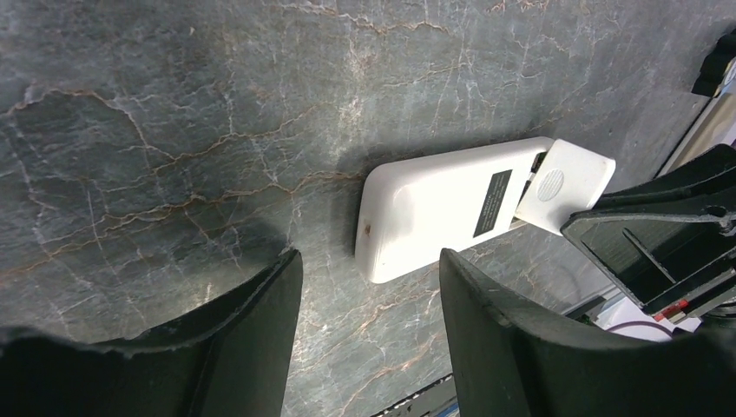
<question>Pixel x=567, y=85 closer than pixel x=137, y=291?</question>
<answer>no</answer>
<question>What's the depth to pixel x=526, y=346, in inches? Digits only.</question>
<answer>2.5</answer>
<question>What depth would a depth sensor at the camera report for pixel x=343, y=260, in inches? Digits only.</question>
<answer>6.7</answer>
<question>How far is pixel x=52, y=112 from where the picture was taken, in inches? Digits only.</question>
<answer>3.3</answer>
